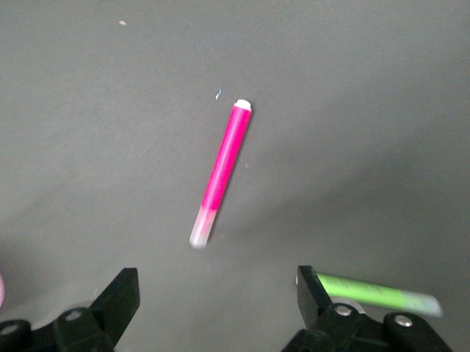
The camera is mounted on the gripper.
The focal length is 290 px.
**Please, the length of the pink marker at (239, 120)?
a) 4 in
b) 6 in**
b)

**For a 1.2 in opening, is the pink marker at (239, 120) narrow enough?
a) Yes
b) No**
a)

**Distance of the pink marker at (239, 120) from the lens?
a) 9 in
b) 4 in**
a)

